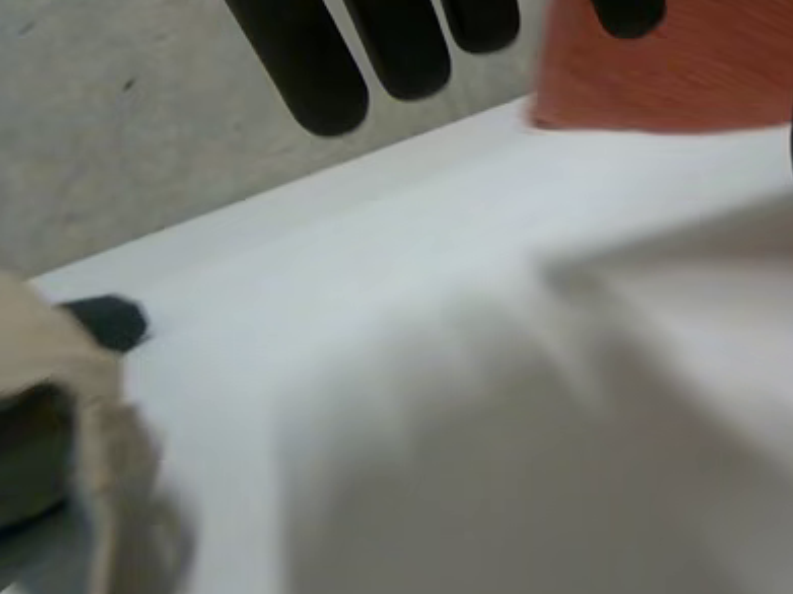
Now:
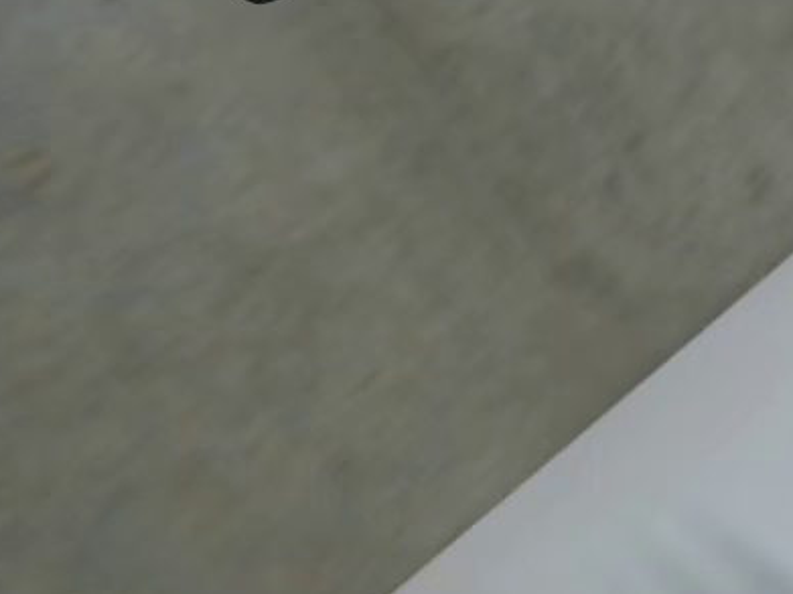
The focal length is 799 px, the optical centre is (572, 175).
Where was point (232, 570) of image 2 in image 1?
out of view
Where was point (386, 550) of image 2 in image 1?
[159, 186]
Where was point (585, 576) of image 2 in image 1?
[352, 219]
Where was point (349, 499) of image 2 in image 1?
[131, 118]
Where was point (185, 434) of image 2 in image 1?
out of view
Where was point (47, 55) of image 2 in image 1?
out of view
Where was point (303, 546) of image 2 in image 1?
[63, 150]
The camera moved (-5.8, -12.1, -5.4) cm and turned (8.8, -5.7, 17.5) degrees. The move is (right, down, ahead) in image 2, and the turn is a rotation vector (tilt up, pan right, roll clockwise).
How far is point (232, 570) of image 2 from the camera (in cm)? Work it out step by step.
Same point in image 1: out of view, so can't triangulate
Estimated depth ~ 57.9 cm
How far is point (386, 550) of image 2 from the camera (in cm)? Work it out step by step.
Same point in image 1: (159, 186)
Lens distortion: small
With the camera's turn undone = (159, 186) rotated by (-8.8, 5.7, -17.5) degrees = (285, 415)
Disparity in y = 415 - 550 = -135 px
Pixels from centre = 415 - 175 = 240 px
Depth = (focal length * move down - pixels from centre * move ahead) / disparity = (799 * (-12.1) - 240 * (-5.4)) / (-135) = (-9667.9 - (-1296)) / (-135) = -8371.9 / (-135) = 62.0 cm
